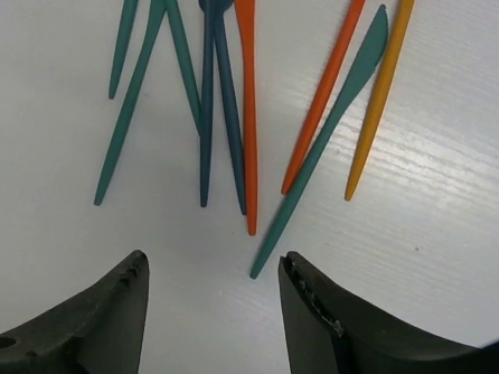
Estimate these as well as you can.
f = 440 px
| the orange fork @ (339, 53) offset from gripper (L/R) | right by 7.6 centimetres |
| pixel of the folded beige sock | can't see any folded beige sock |
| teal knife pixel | (326, 138) |
